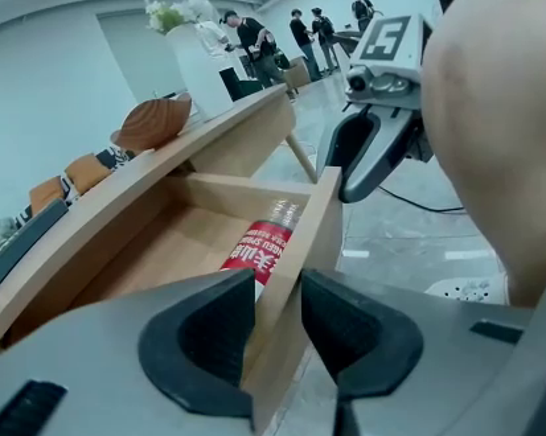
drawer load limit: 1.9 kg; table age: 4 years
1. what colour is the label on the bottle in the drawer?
red with white writing
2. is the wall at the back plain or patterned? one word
plain
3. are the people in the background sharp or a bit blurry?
a bit blurry
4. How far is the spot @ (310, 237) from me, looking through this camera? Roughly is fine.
124mm
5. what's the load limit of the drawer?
1.9 kg
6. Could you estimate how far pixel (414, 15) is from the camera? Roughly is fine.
93mm
